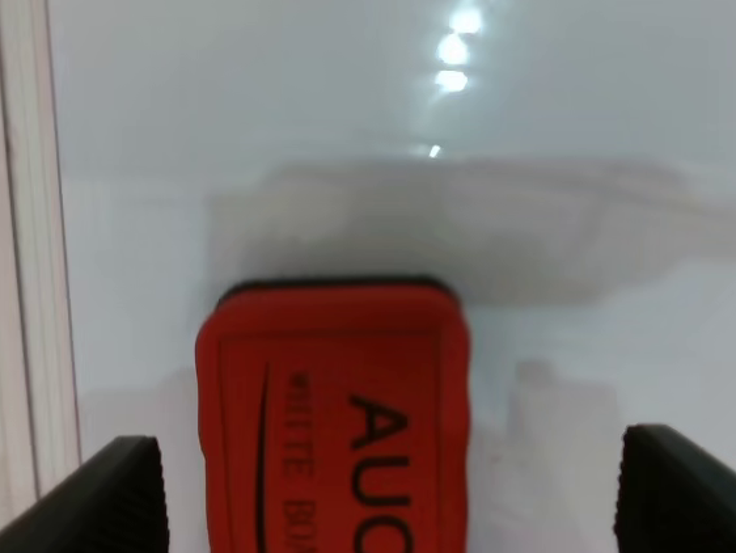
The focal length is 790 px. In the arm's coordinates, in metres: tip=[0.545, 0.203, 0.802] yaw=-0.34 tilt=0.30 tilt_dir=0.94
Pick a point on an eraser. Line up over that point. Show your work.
Eraser: at (341, 429)
Where the gripper would land: (376, 397)
Error right in the picture ≈ -0.007 m
Error up in the picture ≈ -0.007 m
Picture right, in the arm's axes = (cos(yaw), sin(yaw)) = (cos(-0.34), sin(-0.34)) = (0.943, -0.333)
Picture up, in the arm's axes = (-sin(yaw), cos(yaw)) = (0.333, 0.943)
Move = error right * picture right + error up * picture up = -0.007 * (0.943, -0.333) + (-0.007) * (0.333, 0.943) = (-0.009, -0.004) m
Goal = tip + move = (0.545, 0.203) + (-0.009, -0.004) = (0.536, 0.199) m
Distance to move = sqrt((-0.009)^2 + (-0.004)^2) = 0.010 m
Already lined up (within 0.02 m)? 0.010 < 0.02, so yes
